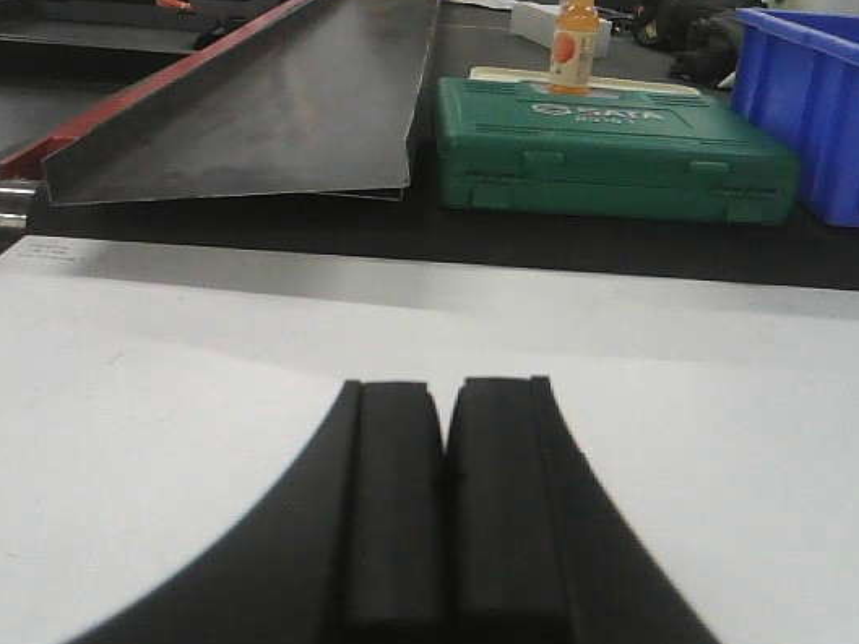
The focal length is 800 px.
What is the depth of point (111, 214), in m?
0.742
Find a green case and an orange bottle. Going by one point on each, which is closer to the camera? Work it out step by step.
Green case: pixel (619, 153), depth ≈ 74.3 cm
Orange bottle: pixel (580, 21), depth ≈ 116.9 cm
Depths: 74.3 < 116.9
Closer to the camera: green case
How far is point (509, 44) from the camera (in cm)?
175.0
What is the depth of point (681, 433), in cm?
51.5
